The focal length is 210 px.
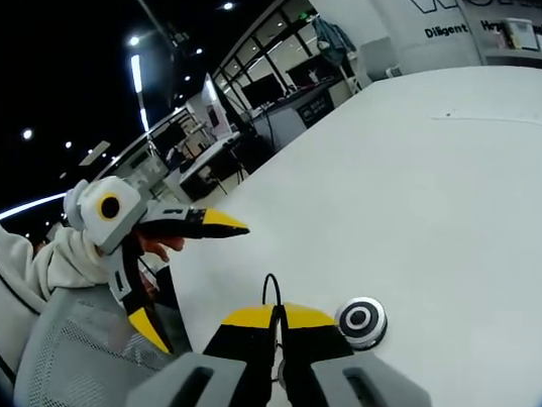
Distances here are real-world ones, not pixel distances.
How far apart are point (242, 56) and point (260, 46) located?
1.977 feet

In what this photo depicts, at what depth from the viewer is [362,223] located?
0.242 meters

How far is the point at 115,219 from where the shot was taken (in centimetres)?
18.0

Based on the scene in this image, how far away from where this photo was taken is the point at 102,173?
155.12 inches

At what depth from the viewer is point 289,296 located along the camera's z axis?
0.216 metres

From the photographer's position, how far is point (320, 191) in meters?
0.354

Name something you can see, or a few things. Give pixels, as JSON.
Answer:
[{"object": "ring", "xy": [269, 289]}]

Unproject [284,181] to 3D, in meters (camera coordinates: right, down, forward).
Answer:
(0.029, -0.049, 0.470)

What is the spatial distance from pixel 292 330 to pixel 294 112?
2.176m

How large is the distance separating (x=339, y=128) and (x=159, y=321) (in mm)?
592

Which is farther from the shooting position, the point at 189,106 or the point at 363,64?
the point at 189,106

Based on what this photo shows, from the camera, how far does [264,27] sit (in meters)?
3.013

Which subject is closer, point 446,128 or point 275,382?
point 275,382

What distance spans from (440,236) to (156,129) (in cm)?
520.2

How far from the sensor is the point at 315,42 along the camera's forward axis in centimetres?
269.5

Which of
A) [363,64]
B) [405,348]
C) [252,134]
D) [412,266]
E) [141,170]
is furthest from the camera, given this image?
[141,170]

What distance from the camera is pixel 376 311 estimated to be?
5.25 inches

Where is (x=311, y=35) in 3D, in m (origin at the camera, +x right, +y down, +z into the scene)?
(0.649, -2.721, 2.650)
